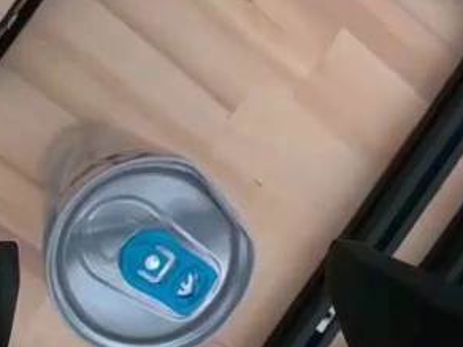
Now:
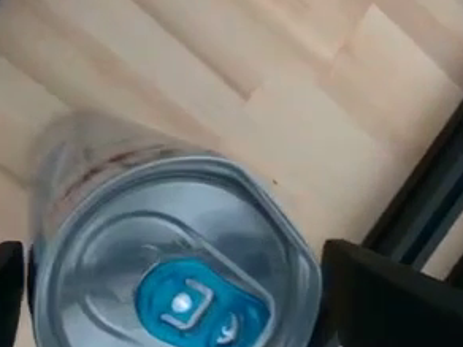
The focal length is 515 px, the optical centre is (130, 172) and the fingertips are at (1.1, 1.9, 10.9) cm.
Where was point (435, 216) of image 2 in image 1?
[401, 211]
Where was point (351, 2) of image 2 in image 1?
[323, 26]
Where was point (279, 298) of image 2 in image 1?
[225, 263]
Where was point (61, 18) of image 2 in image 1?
[71, 46]
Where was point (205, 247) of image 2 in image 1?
[170, 223]
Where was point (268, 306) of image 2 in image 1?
[216, 269]
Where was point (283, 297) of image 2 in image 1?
[228, 262]
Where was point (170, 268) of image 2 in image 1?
[145, 237]
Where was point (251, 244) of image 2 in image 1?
[204, 222]
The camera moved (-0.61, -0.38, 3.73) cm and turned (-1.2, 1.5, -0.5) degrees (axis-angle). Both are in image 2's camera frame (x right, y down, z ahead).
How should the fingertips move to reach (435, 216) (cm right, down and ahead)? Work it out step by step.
In image 1: (401, 211)
Lens distortion: small
With the camera's turn undone = (401, 211) rotated by (1.2, -1.5, 0.5) degrees = (383, 202)
Shift in x = 383 - 435 = -52 px
Pixels from centre = 383 - 130 = 253 px
Depth = (focal length · move right - pixels from centre · move ahead) / shift = (515 · (-0.61) - 253 · 3.73) / (-52) = (-314.15 - 943.69) / (-52) = -1257.84 / (-52) = 24.2 cm
Right of the camera ≈ 14.5 cm
Down from the camera ≈ 2.1 cm
From the fingertips = (right, down, depth) - fingertips = (14.5, 2.1, 24.2) - (1.1, 1.9, 10.9) = (13.4, 0.2, 13.3) cm
Would the fingertips close on that exact spot? no
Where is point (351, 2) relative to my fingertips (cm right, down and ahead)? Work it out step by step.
In image 1: (323, 26)
Lens distortion: small
With the camera's turn undone = (323, 26) rotated by (1.2, -1.5, 0.5) degrees = (310, 17)
Shift in x = 310 - 351 = -41 px
Pixels from centre = 310 - 130 = 180 px
Depth = (focal length · move right - pixels from centre · move ahead) / shift = (515 · (-0.61) - 180 · 3.73) / (-41) = (-314.15 - 671.4) / (-41) = -985.55 / (-41) = 24.0 cm
Right of the camera = (x - centre x) · depth / focal length = (351 - 130) · 24.0 / 515 = 10.3 cm
Down from the camera = (y - centre y) · depth / focal length = (2 - 172) · 24.0 / 515 = -7.9 cm
From the fingertips = (right, down, depth) - fingertips = (10.3, -7.9, 24.0) - (1.1, 1.9, 10.9) = (9.2, -9.8, 13.1) cm
Would the fingertips close on that exact spot? no
